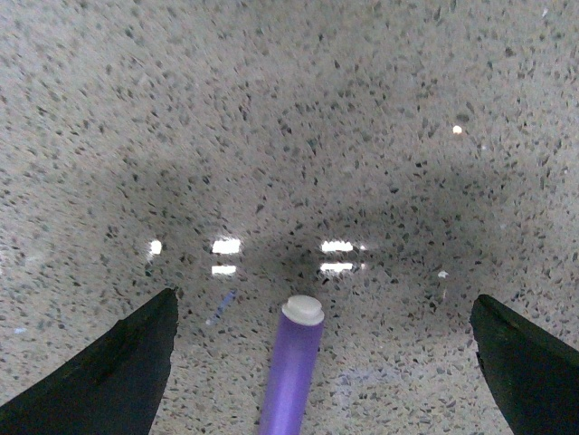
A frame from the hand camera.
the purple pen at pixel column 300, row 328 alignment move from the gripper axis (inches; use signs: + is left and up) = (+0.2, -0.8)
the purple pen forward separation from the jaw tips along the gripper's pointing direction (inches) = 0.3
